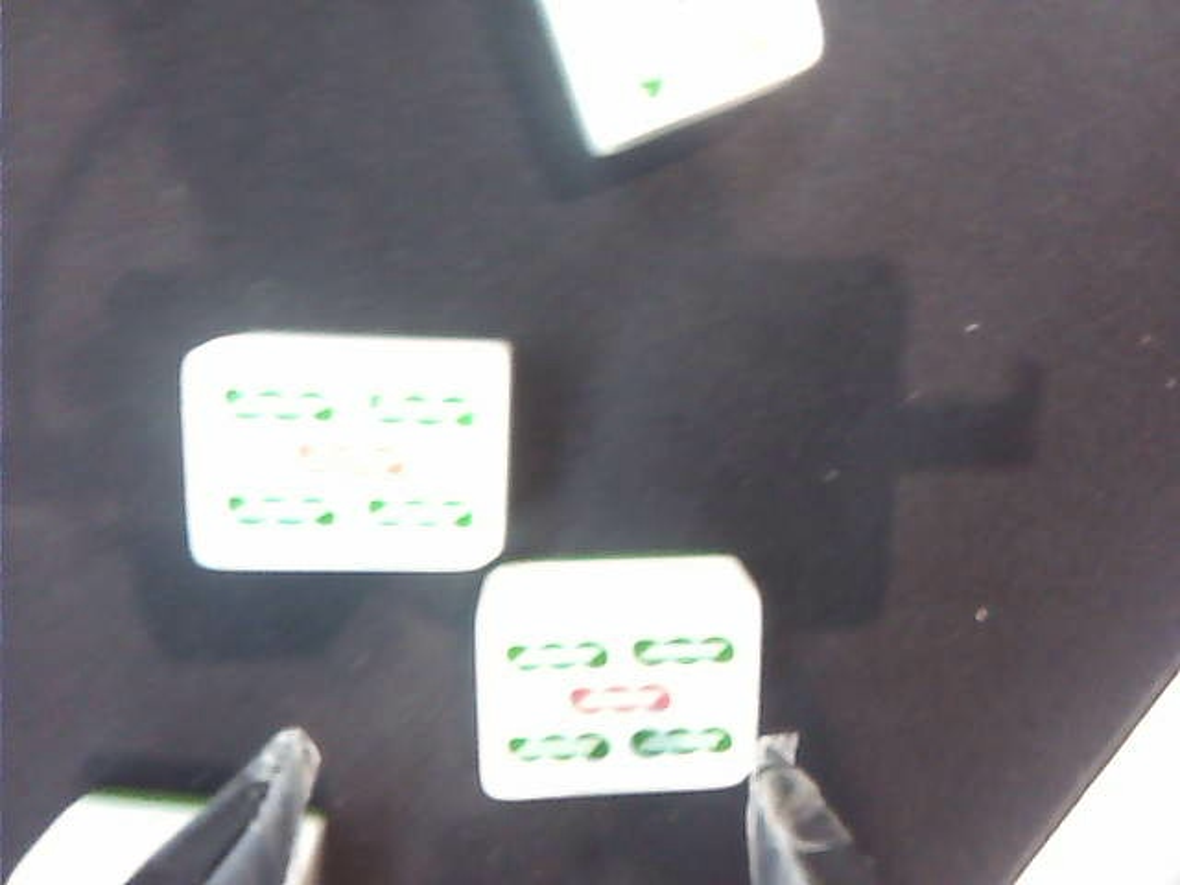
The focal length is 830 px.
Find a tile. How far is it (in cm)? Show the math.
Position in the image: (618, 677)
Opposite edges: (474, 682), (760, 672)
Apparent span = sqrt((760 - 474)^2 + (682 - 672)^2) = 286 px
Physical span: about 4.6 cm
Distance = focal length * physical span / apparent span = 830 * 4.6 / 286 = 13.3 cm
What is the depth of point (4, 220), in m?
0.133
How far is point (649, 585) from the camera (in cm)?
13.9
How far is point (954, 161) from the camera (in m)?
0.141
